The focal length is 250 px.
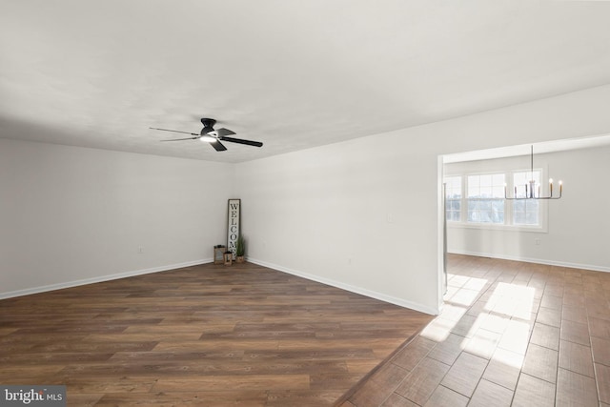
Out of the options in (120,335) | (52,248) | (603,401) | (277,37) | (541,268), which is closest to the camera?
(277,37)

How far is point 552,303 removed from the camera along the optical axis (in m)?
3.47

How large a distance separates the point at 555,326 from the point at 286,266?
4110 mm

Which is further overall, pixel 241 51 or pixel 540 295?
pixel 540 295

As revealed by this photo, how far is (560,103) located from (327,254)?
3531mm

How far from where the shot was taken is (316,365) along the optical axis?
2.25 meters

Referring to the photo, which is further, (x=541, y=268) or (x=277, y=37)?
(x=541, y=268)

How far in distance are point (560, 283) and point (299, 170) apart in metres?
5.03

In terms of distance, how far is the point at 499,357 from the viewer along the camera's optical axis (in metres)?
2.35

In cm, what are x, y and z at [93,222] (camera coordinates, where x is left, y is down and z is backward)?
(397, 36, -461)

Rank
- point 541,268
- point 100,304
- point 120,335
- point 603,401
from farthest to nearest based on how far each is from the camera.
point 541,268, point 100,304, point 120,335, point 603,401

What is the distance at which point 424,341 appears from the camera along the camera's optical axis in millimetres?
2631

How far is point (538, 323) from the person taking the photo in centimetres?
296

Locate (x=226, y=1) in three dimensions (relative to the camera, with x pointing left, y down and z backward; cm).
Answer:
(40, -102, -124)

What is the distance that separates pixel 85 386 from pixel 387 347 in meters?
2.66

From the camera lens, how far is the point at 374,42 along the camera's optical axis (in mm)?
1553

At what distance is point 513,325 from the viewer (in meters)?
2.93

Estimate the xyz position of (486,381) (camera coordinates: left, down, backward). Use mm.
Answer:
(-1519, 1491, -2051)

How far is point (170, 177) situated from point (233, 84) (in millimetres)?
4115

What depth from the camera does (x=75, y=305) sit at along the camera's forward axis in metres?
3.54

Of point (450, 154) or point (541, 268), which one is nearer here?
point (450, 154)

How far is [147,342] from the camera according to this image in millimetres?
2598

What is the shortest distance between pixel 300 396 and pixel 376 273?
226 centimetres
